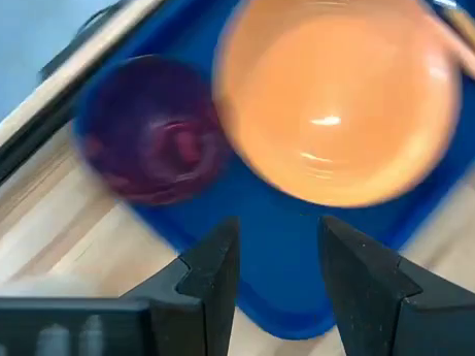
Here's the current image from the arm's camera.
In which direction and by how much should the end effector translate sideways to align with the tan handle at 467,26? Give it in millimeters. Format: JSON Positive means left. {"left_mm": -239}
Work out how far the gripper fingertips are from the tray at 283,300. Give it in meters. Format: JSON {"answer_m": 0.282}
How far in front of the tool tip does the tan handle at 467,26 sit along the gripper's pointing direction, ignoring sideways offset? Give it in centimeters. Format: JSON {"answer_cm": 32.5}
